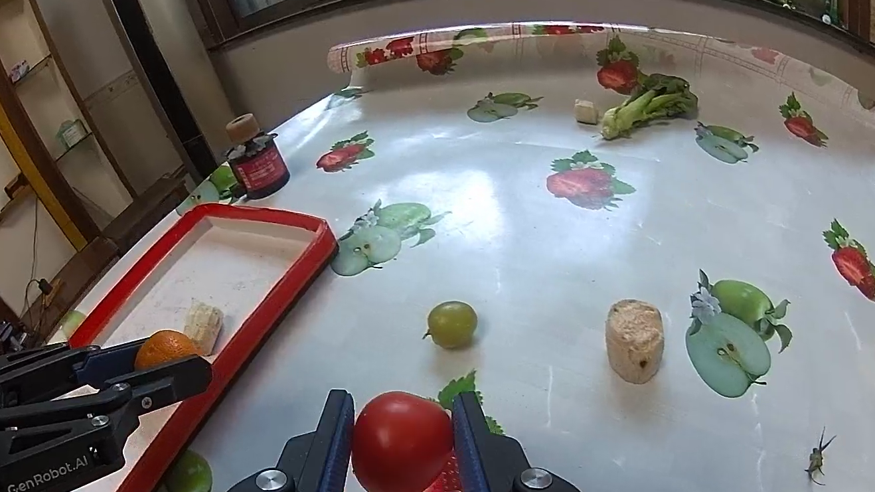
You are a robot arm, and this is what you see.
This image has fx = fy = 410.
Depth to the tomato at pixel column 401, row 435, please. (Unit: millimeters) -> It's roughly 112 millimeters from the lens.
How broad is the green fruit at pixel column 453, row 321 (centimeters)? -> Probably around 2.7 centimeters.
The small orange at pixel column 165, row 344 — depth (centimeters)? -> Approximately 17.0 centimeters.
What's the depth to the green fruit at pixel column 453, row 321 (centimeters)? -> Looks like 22.1 centimeters.
